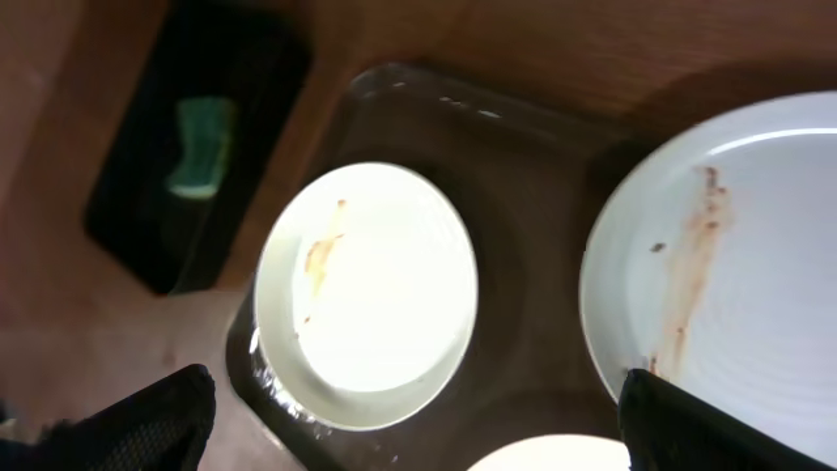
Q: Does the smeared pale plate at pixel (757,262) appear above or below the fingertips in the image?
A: Above
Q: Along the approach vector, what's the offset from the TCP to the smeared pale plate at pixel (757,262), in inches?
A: 4.5
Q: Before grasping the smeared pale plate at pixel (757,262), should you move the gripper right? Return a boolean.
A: True
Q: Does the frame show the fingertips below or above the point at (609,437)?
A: Above
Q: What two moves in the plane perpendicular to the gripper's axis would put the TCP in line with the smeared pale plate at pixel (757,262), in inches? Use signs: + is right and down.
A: [6.7, 1.1]
